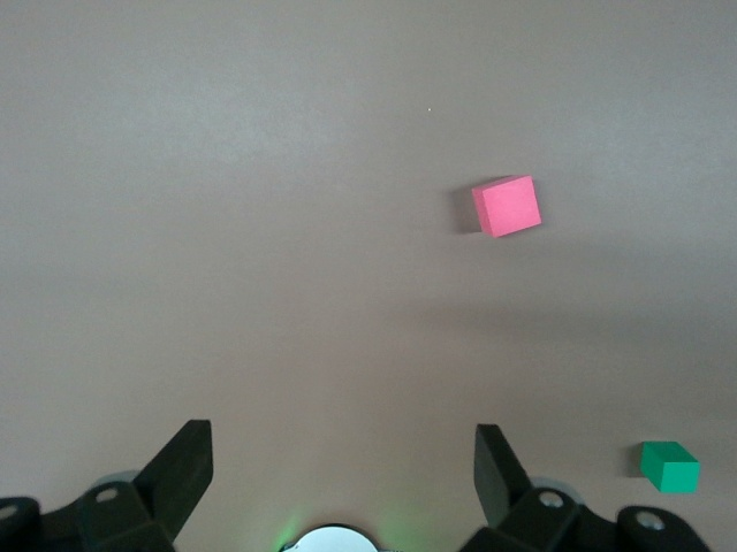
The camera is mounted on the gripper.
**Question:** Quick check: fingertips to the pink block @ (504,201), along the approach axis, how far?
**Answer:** 375 mm

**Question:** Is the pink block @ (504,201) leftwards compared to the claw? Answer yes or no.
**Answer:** No

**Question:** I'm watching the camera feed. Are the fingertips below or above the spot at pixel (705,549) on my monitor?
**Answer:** Above

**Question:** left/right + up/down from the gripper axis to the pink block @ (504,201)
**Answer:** 166 mm right; 123 mm up

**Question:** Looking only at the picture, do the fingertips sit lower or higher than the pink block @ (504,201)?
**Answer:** Lower

